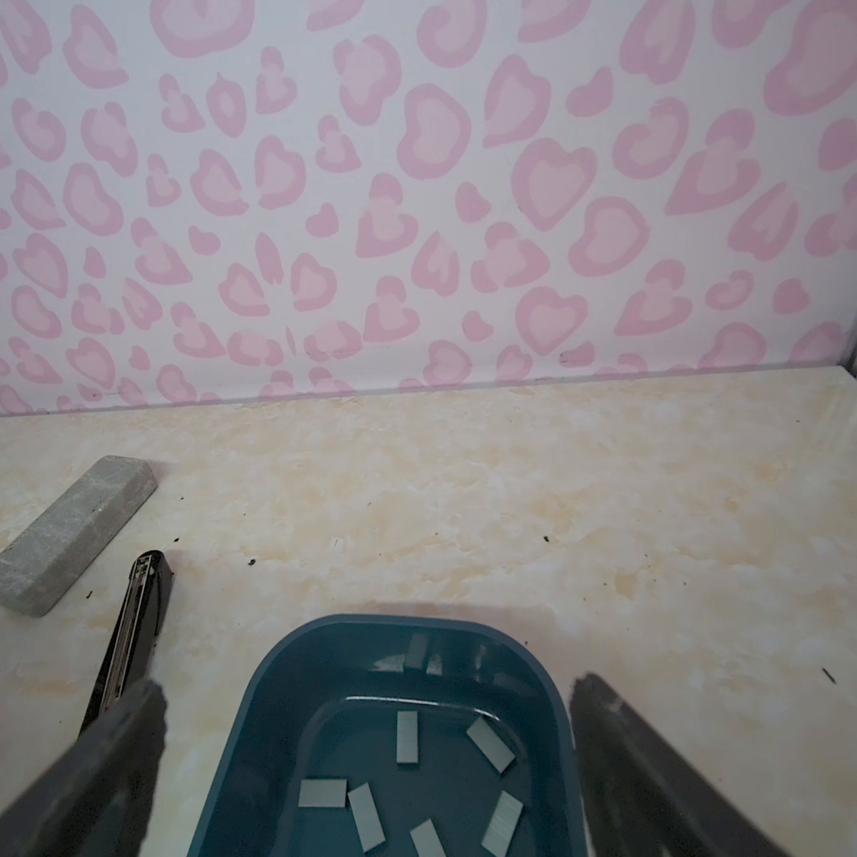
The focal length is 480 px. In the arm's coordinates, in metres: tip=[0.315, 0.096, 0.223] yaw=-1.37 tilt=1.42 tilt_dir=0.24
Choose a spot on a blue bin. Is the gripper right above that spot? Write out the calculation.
Blue bin: pixel (412, 622)
Going straight down, the gripper lands: below the image
Error right in the image ≈ -0.001 m
Error up in the image ≈ 0.115 m
Image right, in the arm's axes = (cos(yaw), sin(yaw)) = (cos(-1.37), sin(-1.37)) = (0.199, -0.980)
Image up, in the arm's axes = (-sin(yaw), cos(yaw)) = (0.980, 0.199)
Move = error right * image right + error up * image up = -0.001 * (0.199, -0.980) + 0.115 * (0.980, 0.199) = (0.113, 0.024) m
Goal = tip + move = (0.315, 0.096) + (0.113, 0.024) = (0.428, 0.120) m
Distance to move = sqrt(0.113^2 + 0.024^2) = 0.116 m
Lined up (within 0.02 m)? 0.116 >= 0.02, so no
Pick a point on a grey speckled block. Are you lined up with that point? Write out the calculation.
Grey speckled block: pixel (68, 545)
Going straight down, the gripper lands: below the image
Error right in the image ≈ -0.304 m
Error up in the image ≈ 0.248 m
Image right, in the arm's axes = (cos(yaw), sin(yaw)) = (cos(-1.37), sin(-1.37)) = (0.199, -0.980)
Image up, in the arm's axes = (-sin(yaw), cos(yaw)) = (0.980, 0.199)
Move = error right * image right + error up * image up = -0.304 * (0.199, -0.980) + 0.248 * (0.980, 0.199) = (0.183, 0.347) m
Goal = tip + move = (0.315, 0.096) + (0.183, 0.347) = (0.498, 0.443) m
Distance to move = sqrt(0.183^2 + 0.347^2) = 0.392 m
Lined up (within 0.02 m)? 0.392 >= 0.02, so no
